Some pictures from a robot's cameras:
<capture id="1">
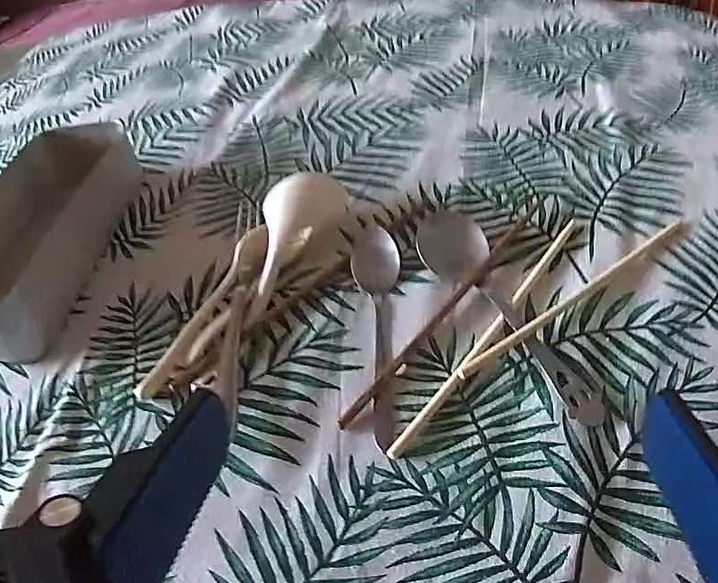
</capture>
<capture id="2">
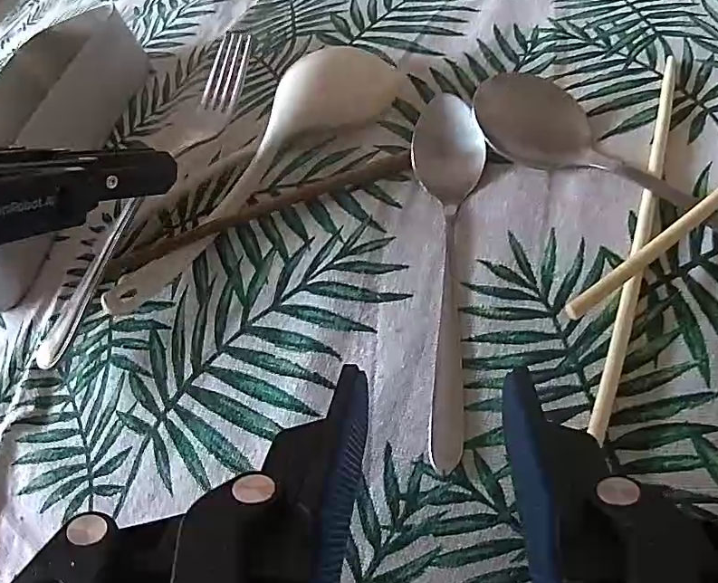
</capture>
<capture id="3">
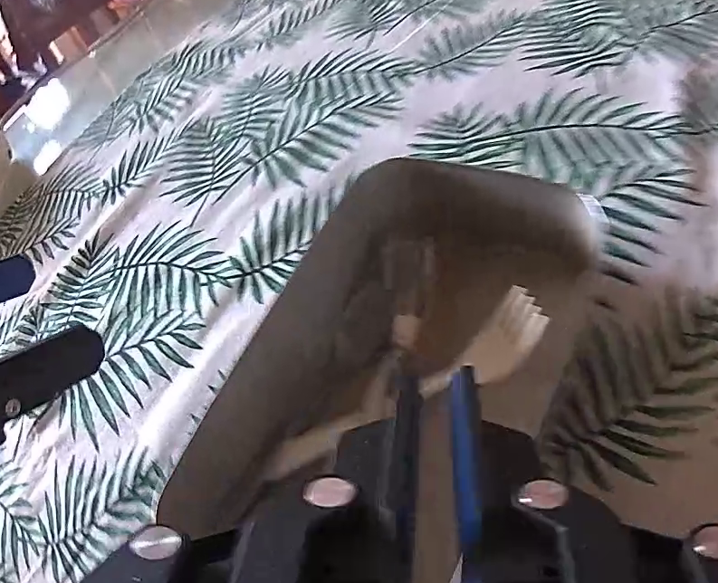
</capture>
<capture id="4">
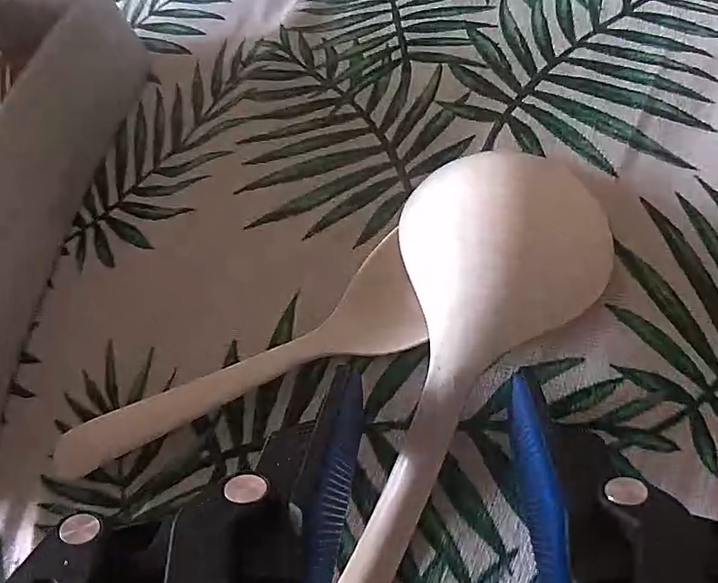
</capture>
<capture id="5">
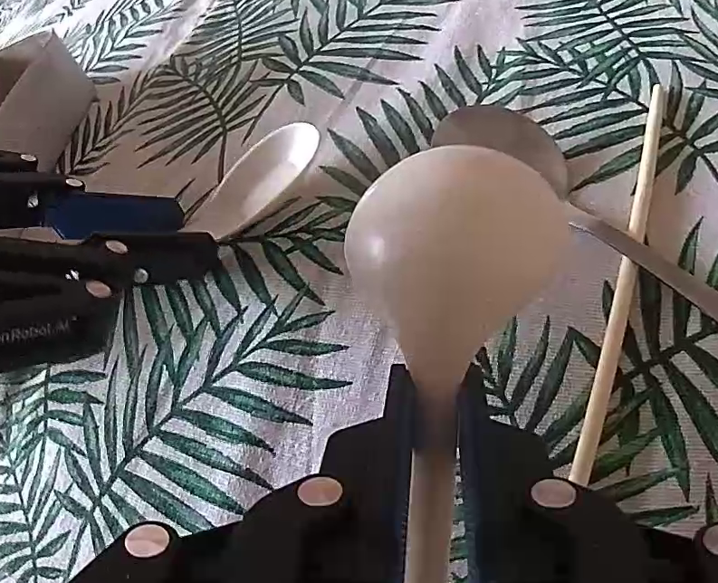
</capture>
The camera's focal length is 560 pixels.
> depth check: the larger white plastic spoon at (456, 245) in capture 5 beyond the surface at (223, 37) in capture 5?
No.
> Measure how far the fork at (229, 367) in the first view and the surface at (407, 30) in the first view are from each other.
45.8 cm.
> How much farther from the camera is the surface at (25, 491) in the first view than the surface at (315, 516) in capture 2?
18.9 cm.
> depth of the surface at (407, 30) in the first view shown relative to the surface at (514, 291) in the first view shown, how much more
26.9 cm.
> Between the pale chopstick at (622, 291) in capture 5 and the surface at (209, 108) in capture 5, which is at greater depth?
The surface at (209, 108) in capture 5.
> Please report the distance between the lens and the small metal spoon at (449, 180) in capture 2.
21.1 cm.
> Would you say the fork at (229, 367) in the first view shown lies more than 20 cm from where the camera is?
Yes.
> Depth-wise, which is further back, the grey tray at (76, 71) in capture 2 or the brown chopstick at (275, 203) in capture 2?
The grey tray.
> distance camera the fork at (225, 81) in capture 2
30.1 cm.
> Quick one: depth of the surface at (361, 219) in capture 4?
15.9 cm.
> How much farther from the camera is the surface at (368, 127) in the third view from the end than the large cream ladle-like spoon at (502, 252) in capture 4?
25.3 cm.
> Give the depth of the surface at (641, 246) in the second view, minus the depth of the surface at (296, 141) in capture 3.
-22.2 cm.
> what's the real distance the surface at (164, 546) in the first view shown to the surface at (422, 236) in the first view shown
26.9 cm.
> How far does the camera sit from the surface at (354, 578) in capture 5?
7.2 cm.
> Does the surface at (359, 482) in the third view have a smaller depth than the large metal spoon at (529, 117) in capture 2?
Yes.
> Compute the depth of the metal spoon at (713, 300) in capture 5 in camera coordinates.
14.1 cm.
